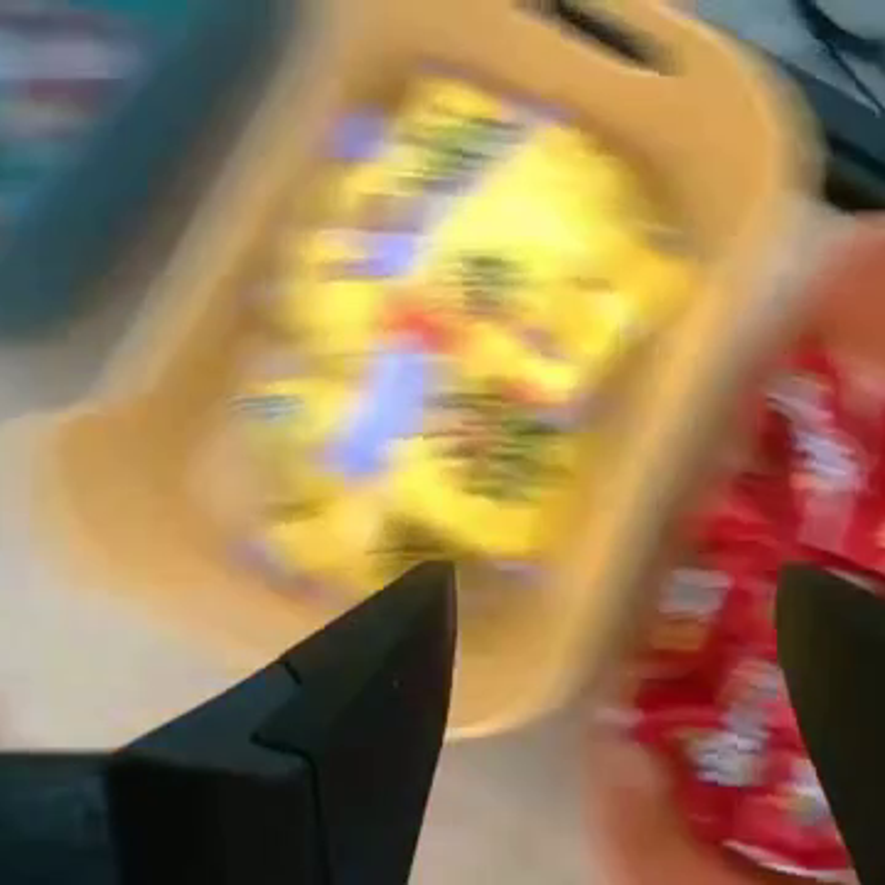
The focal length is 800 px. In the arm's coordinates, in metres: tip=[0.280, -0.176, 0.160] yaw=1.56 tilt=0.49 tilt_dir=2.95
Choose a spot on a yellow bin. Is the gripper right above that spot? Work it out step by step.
Yellow bin: pixel (94, 463)
Where the gripper would land: (538, 561)
Error right in the image: about -0.118 m
Error up in the image: about 0.026 m
Image right, in the arm's axes = (cos(yaw), sin(yaw)) = (cos(1.56), sin(1.56)) = (0.011, 1.000)
Image up, in the arm's axes = (-sin(yaw), cos(yaw)) = (-1.000, 0.011)
Move = error right * image right + error up * image up = -0.118 * (0.011, 1.000) + 0.026 * (-1.000, 0.011) = (-0.027, -0.118) m
Target = tip + move = (0.280, -0.176) + (-0.027, -0.118) = (0.253, -0.294) m
Distance to move = sqrt((-0.027)^2 + (-0.118)^2) = 0.121 m
Lined up (within 0.02 m)? 0.121 >= 0.02, so no
